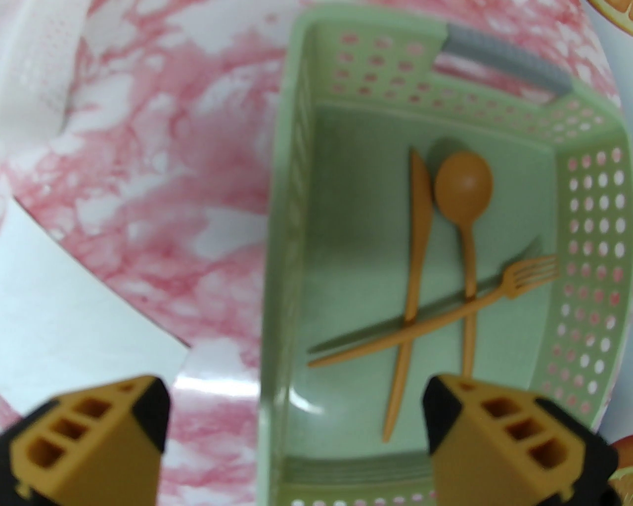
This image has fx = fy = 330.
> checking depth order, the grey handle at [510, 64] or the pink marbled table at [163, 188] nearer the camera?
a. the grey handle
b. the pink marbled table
a.
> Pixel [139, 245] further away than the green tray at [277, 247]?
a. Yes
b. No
a.
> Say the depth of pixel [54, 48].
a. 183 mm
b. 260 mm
a.
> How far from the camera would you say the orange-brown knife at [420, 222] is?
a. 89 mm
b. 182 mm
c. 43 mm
b.
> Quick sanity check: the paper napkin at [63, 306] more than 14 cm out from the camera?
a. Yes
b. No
a.
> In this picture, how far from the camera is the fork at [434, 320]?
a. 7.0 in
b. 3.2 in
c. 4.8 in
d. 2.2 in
a.
